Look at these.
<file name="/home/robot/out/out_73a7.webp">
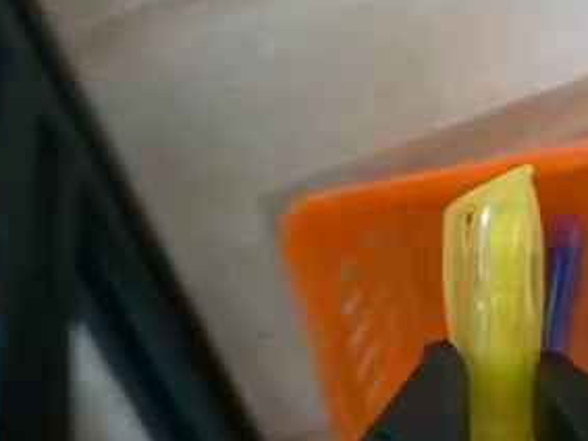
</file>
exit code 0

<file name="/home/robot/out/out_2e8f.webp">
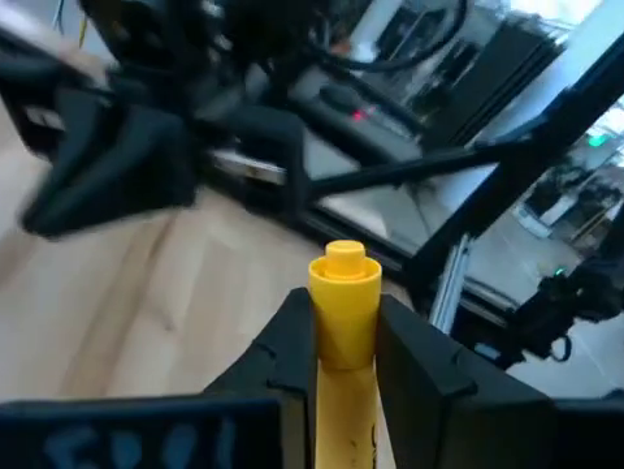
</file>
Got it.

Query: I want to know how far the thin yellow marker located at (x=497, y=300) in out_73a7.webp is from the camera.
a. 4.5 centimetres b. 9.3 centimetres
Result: b.
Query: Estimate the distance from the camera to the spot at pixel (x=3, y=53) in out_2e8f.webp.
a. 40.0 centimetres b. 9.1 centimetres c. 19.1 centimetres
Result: a.
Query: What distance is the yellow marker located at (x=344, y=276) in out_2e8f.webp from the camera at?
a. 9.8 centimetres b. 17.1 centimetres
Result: a.
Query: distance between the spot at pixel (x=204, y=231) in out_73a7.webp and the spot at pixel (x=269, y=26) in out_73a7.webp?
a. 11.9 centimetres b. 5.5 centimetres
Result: b.
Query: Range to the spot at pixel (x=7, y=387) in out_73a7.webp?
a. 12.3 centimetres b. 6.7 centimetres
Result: a.
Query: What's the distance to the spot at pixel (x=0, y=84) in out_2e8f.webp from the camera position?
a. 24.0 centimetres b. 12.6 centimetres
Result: a.
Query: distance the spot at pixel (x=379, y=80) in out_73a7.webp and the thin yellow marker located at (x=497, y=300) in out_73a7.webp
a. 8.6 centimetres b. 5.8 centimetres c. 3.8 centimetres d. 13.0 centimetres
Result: a.
